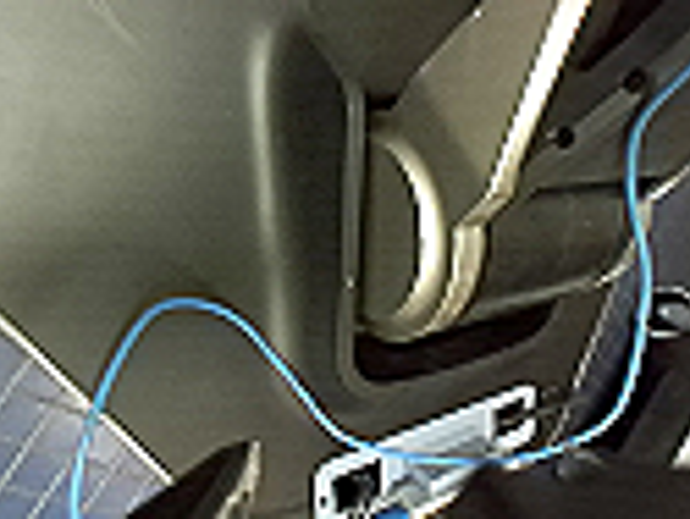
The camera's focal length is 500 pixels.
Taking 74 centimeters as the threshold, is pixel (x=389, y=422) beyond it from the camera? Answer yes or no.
No.
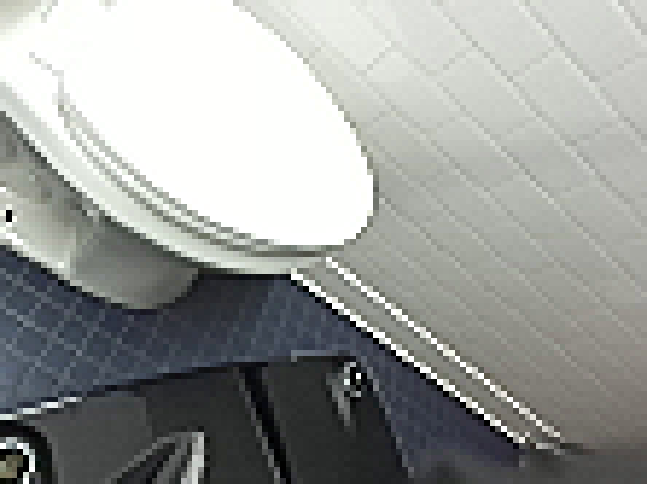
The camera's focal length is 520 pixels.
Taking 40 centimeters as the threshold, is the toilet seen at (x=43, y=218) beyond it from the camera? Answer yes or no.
Yes.
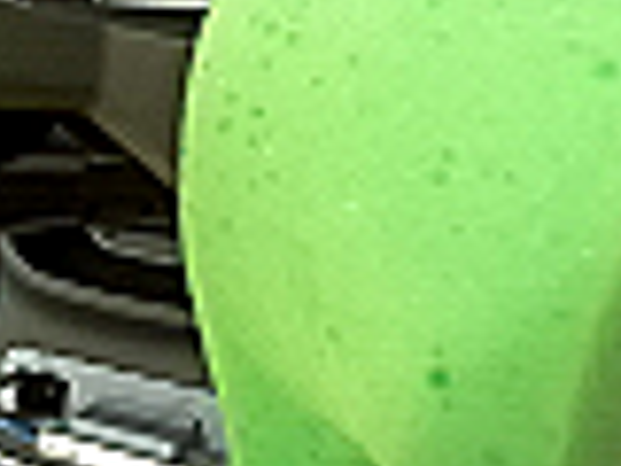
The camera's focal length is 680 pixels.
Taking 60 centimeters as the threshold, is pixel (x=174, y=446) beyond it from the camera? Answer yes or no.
No.
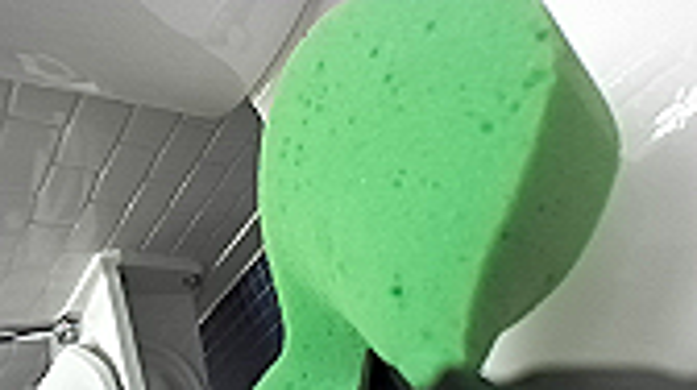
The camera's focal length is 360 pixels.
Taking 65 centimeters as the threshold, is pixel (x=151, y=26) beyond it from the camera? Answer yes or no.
No.
